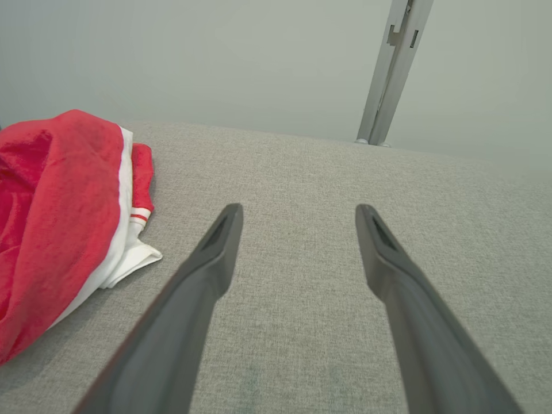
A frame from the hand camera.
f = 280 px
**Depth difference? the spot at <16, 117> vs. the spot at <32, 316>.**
558 mm.

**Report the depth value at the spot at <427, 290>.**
Estimated at 68 mm.

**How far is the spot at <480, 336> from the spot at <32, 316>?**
I get 275 mm.

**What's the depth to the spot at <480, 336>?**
About 187 mm from the camera.

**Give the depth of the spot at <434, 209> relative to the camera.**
Close to 288 mm.

